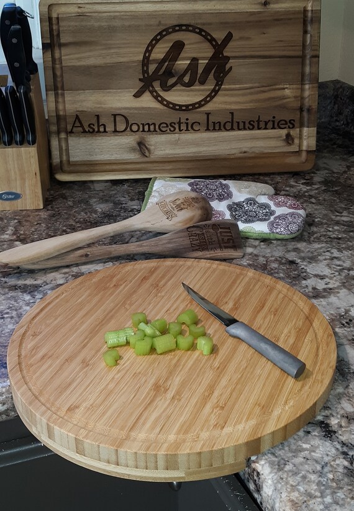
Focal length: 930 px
quick check: the paring knife at 251,337 or the floral oven mitt at 240,205 closer to cam?
the paring knife
I want the depth gap: how far behind the round bamboo cutting board at 166,385 is the surface at 150,29?
39.9 cm
Which is the more faraway one, the surface at 141,156 or the surface at 177,433?
the surface at 141,156
how far away is the pile of diced celery at 158,336 from the camera in this shot
93.0 cm
The surface at 98,101 — depth?
130.4 cm
Distance from the surface at 141,156 to the floral oven mitt at 240,205?
20.2 cm
